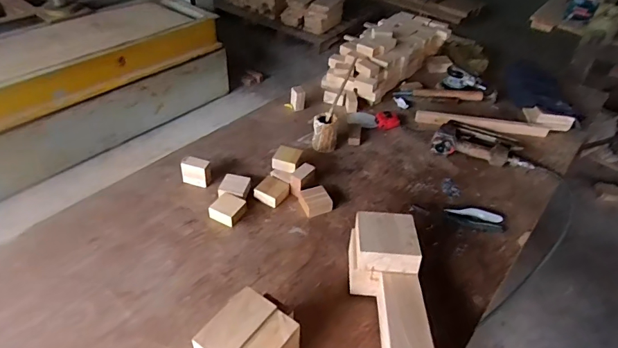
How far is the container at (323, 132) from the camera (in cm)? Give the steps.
Edge pixels: (327, 112), (324, 152)
Actual size: about 10.8 cm
Apparent size = sqrt((327 - 324)^2 + (152 - 112)^2) = 40 px
Focal length: about 420 px
Depth = focal length * actual size / apparent size = 420 * 10.8 / 40 = 113.4 cm
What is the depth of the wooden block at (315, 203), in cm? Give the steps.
Edge pixels: (300, 206), (330, 196)
Actual size: about 7.2 cm
Apparent size = sqrt((330 - 300)^2 + (206 - 196)^2) = 32 px
Depth = focal length * actual size / apparent size = 420 * 7.2 / 32 = 94.5 cm
